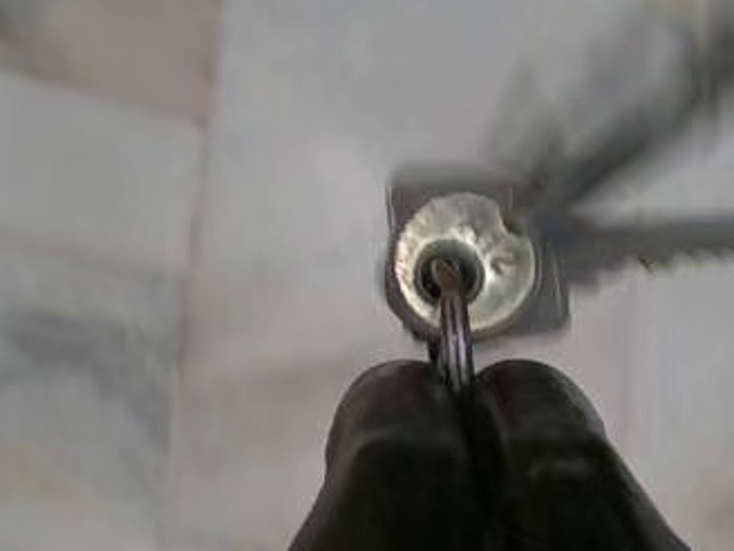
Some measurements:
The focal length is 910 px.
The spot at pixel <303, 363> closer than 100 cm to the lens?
yes
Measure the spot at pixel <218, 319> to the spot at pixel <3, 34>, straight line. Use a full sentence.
Taking depth into account, the spot at pixel <218, 319> and the spot at pixel <3, 34> are 27.7 cm apart.
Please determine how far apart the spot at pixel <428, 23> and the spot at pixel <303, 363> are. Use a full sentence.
A straight line from the spot at pixel <428, 23> to the spot at pixel <303, 363> would be 27.4 cm long.
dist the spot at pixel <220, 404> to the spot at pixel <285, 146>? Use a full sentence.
The direct distance between the spot at pixel <220, 404> and the spot at pixel <285, 146> works out to 19.9 cm.
